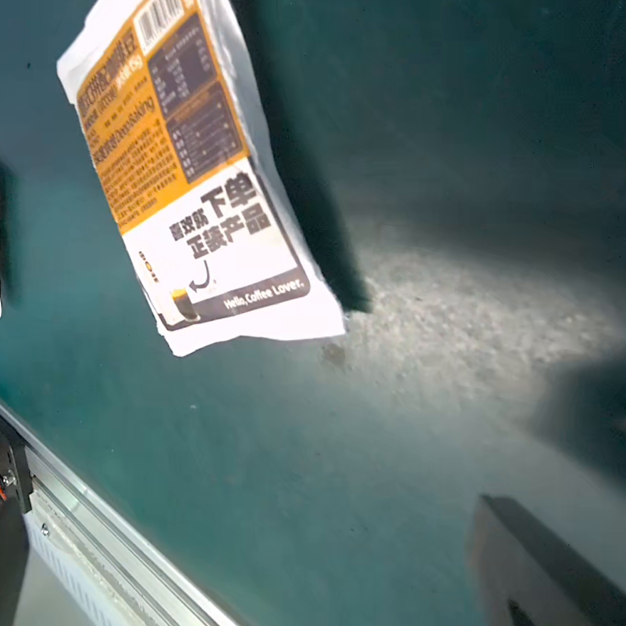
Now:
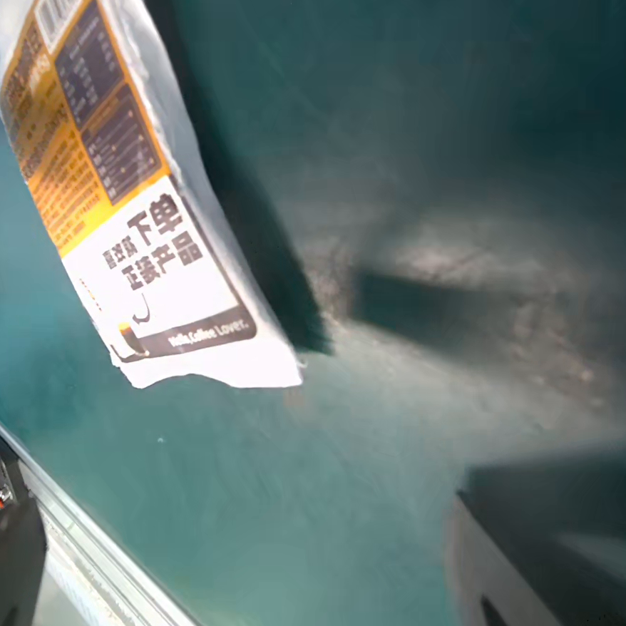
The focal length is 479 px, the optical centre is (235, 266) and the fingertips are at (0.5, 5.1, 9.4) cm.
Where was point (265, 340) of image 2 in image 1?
[318, 296]
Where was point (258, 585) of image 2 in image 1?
[282, 549]
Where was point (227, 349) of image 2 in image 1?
[279, 308]
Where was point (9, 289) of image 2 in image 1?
[42, 273]
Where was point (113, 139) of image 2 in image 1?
[198, 126]
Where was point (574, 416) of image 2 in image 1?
[569, 349]
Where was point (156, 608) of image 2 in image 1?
[168, 585]
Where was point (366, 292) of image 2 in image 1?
[406, 258]
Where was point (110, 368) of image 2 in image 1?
[152, 338]
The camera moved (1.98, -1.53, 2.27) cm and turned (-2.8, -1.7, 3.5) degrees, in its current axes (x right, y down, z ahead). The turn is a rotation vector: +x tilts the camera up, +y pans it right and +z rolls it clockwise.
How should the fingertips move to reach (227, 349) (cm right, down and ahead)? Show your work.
In image 1: (279, 308)
Lens distortion: small
Without the rotation = (279, 308) rotated by (2.8, 1.7, -3.5) degrees = (295, 281)
Parallax in x = 295 - 227 = 68 px
Pixels from centre = 295 - 235 = 60 px
Depth = (focal length * move right - pixels from centre * move ahead) / parallax = (479 * 1.98 - 60 * 2.27) / 68 = (948.42 - 136.2) / 68 = 812.22 / 68 = 11.9 cm
Right of the camera ~ -0.2 cm
Down from the camera ~ 1.9 cm
Offset = (right, down, depth) - fingertips = (-0.2, 1.9, 11.9) - (0.5, 5.1, 9.4) = (-0.7, -3.2, 2.5) cm
Would the fingertips close on that exact spot? no
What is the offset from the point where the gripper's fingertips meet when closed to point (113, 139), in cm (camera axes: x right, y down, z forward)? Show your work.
In image 1: (198, 126)
Lens distortion: small
Without the rotation = (198, 126) rotated by (2.8, 1.7, -3.5) degrees = (202, 103)
Parallax in x = 202 - 113 = 89 px
Pixels from centre = 202 - 235 = -33 px
Depth = (focal length * move right - pixels from centre * move ahead) / parallax = (479 * 1.98 - (-33) * 2.27) / 89 = (948.42 - (-74.91)) / 89 = 1023.33 / 89 = 11.5 cm
Right of the camera ~ -2.9 cm
Down from the camera ~ -2.8 cm
Offset = (right, down, depth) - fingertips = (-2.9, -2.8, 11.5) - (0.5, 5.1, 9.4) = (-3.4, -7.9, 2.1) cm
Would the fingertips close on that exact spot? no
